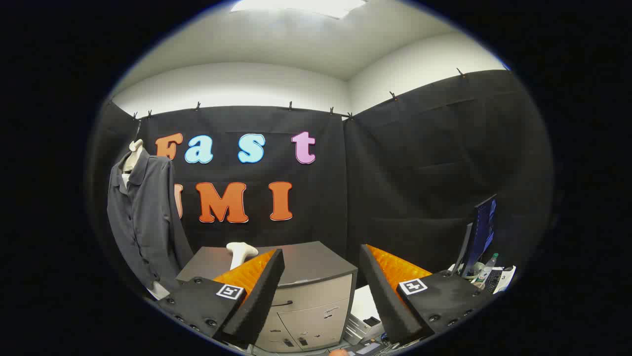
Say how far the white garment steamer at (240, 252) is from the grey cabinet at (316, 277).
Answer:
27.1 cm
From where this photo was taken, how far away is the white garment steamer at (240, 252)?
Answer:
44.3 cm
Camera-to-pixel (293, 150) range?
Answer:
126.6 cm
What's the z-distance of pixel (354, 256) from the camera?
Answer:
130.9 cm
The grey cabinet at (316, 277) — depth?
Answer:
40.8 cm
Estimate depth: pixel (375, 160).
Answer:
122.6 cm
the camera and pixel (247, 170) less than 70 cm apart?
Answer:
no
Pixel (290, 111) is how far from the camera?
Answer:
127.0 cm
